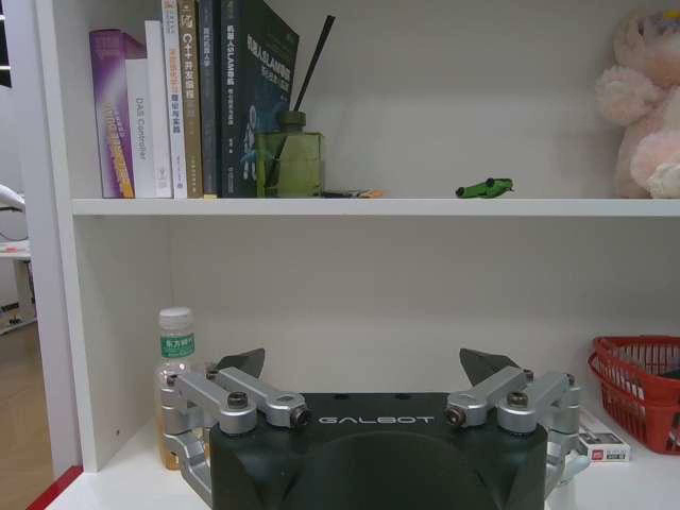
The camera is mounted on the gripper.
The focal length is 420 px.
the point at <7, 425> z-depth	2.053 m.
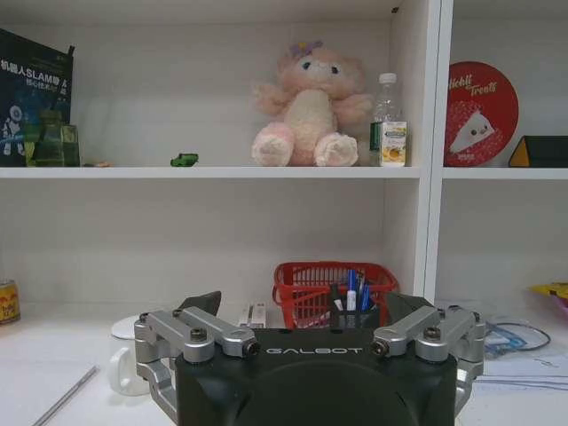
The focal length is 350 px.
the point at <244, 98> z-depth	0.819 m.
